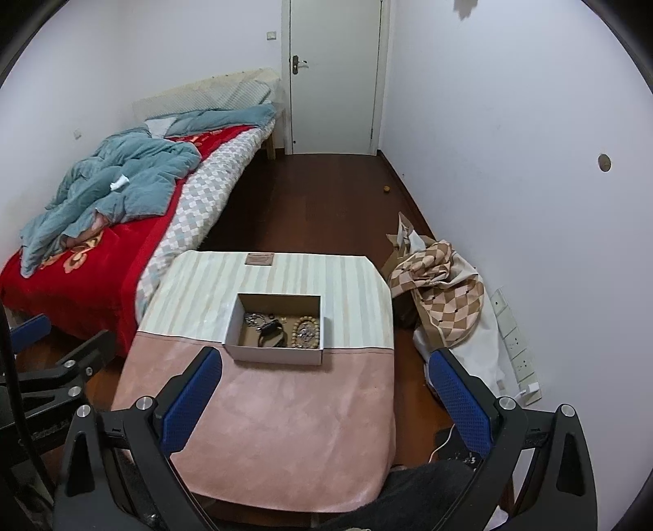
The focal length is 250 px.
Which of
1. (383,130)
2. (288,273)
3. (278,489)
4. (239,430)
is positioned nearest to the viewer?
(278,489)

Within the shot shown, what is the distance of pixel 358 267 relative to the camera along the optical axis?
25.67 inches

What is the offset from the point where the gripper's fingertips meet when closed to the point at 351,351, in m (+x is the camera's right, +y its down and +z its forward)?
(0.053, 0.115, 0.370)

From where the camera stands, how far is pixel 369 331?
1.746ft

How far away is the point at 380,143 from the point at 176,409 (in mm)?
2717

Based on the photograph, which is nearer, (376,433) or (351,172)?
(376,433)

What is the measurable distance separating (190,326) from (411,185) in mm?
1676

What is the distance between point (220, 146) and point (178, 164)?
0.49 meters

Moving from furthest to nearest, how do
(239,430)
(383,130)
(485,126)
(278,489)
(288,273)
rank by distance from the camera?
1. (383,130)
2. (485,126)
3. (288,273)
4. (239,430)
5. (278,489)

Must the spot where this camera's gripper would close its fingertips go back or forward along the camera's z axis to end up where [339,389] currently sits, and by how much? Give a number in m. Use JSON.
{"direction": "forward", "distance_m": 0.314}

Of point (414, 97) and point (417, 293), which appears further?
point (414, 97)

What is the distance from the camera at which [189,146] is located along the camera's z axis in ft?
3.22

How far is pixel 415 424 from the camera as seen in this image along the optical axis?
30.18 inches

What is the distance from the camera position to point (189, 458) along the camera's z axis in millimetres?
323

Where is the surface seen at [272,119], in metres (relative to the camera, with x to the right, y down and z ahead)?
(-0.434, -1.299, 1.738)

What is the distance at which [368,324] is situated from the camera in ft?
1.78

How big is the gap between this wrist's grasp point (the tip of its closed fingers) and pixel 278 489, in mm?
376

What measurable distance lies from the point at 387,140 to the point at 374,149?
328 mm

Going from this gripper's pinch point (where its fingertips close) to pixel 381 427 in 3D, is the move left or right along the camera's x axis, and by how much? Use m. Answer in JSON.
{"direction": "right", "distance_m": 0.102}

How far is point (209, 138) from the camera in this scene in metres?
1.39

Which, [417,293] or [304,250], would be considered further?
[304,250]

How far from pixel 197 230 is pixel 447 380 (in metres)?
0.87

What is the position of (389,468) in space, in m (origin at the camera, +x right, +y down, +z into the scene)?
(0.118, 0.352, 0.355)

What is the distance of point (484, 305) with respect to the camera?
0.83 m

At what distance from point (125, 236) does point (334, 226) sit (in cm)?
117.0

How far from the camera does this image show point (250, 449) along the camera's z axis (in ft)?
1.16

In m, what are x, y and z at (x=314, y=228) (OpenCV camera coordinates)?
(-0.067, -0.299, 1.520)
